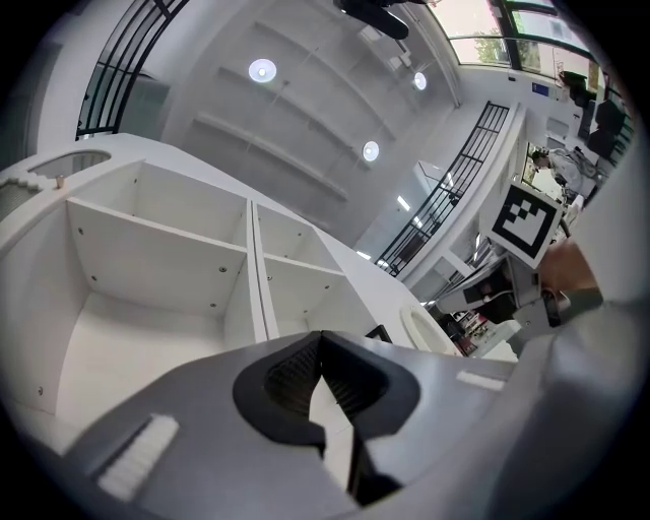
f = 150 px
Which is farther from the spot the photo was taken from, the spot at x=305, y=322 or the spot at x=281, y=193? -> The spot at x=281, y=193 is the farther one.
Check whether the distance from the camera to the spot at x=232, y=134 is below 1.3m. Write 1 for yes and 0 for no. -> 0
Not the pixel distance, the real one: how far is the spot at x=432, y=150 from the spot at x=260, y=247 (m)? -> approx 5.51m
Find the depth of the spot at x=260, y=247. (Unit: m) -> Approximately 0.31m.
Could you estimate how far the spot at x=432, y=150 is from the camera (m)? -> The spot at x=432, y=150 sits about 3.40m away.
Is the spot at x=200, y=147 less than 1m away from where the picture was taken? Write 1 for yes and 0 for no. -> 0
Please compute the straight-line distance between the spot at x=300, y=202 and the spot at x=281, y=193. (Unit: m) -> roughly 0.52m
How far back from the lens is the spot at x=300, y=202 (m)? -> Roughly 3.75m from the viewpoint.
